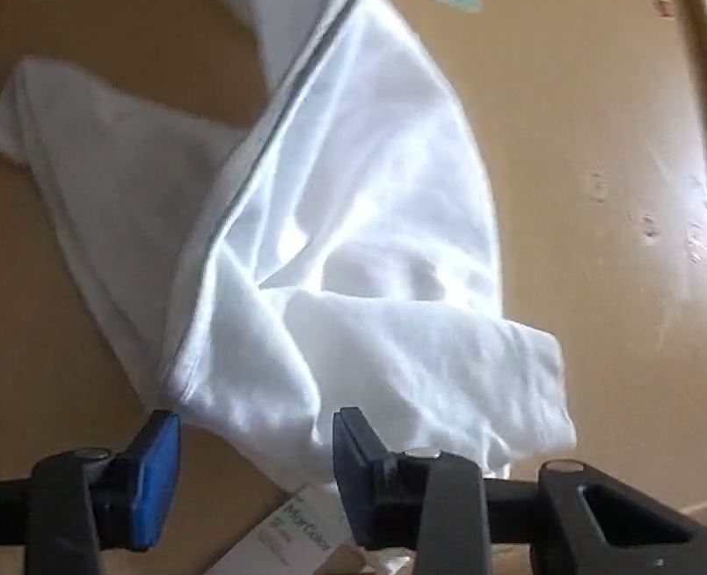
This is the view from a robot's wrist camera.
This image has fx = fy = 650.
What is the depth value of the paper tag? (Use "N/A" if it's out of view.)
=> Approximately 7.9 inches
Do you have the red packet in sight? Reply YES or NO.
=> NO
Measure how much further back point (x=470, y=9) is relative to point (x=394, y=274).
=> Approximately 2.4 inches
